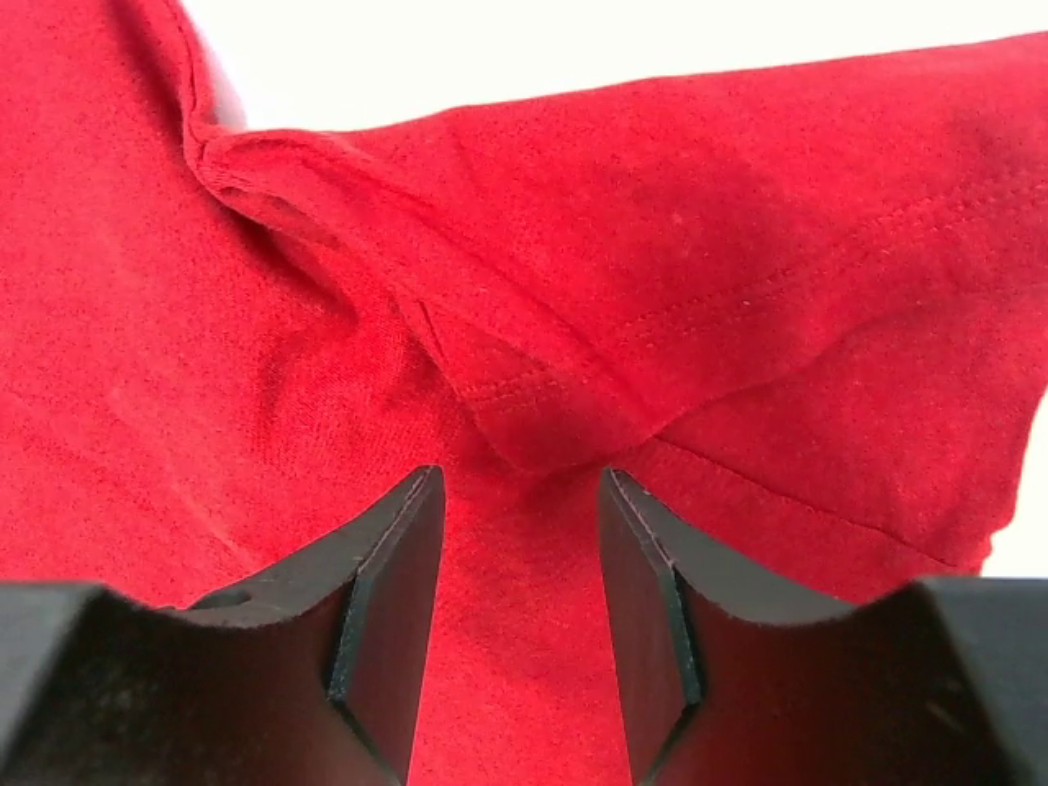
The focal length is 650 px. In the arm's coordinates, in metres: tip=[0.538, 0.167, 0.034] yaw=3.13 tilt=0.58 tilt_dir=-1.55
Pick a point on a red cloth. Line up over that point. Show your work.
Red cloth: pixel (755, 290)
Going straight down, the gripper lands at: (519, 471)
Offset right in the picture ~ 0.052 m
Offset up in the picture ~ 0.044 m
Picture right, in the arm's axes = (cos(yaw), sin(yaw)) = (cos(3.13), sin(3.13)) = (-1.000, 0.012)
Picture up, in the arm's axes = (-sin(yaw), cos(yaw)) = (-0.012, -1.000)
Move = offset right * picture right + offset up * picture up = 0.052 * (-1.000, 0.012) + 0.044 * (-0.012, -1.000) = (-0.053, -0.043) m
Goal = tip + move = (0.538, 0.167) + (-0.053, -0.043) = (0.485, 0.124) m
Length of the move = sqrt((-0.053)**2 + (-0.043)**2) = 0.068 m
Lined up already (within 0.02 m)? 0.068 >= 0.02, so no
